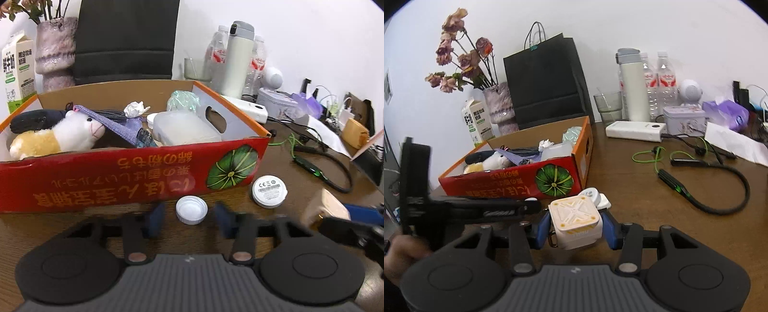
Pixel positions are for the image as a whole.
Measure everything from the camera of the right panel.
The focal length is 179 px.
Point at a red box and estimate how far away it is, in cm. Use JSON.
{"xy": [518, 182], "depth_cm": 27.3}
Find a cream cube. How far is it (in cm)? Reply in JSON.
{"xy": [576, 223], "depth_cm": 11.5}
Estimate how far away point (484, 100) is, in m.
0.60
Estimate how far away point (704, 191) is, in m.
0.21
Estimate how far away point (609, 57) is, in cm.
50.1
